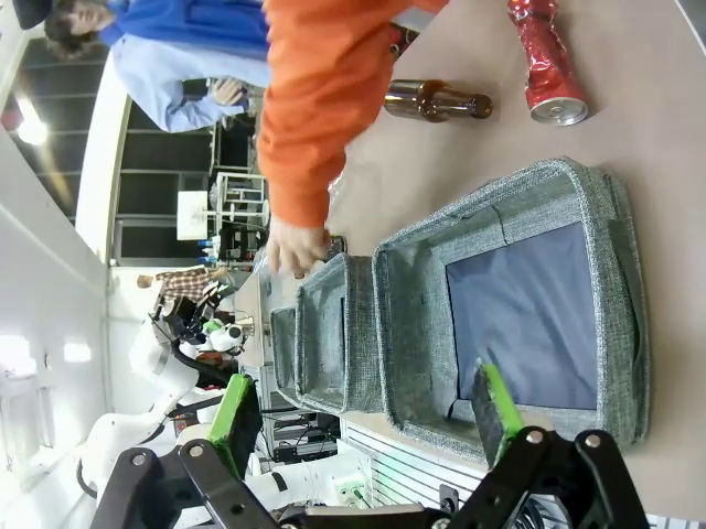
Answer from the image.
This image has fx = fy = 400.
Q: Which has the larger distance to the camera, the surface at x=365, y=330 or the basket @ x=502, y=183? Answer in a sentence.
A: Between the surface at x=365, y=330 and the basket @ x=502, y=183, the object deeper in the scene is the surface at x=365, y=330.
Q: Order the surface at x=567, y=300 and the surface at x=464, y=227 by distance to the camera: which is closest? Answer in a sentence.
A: Comparing the surface at x=567, y=300 with the surface at x=464, y=227, the nearer to the camera is the surface at x=567, y=300.
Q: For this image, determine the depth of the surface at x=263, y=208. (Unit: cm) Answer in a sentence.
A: The image puts the surface at x=263, y=208 at a depth of 512.9cm.
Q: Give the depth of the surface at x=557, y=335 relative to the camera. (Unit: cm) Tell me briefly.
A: The surface at x=557, y=335 sits 32.2cm from the camera.
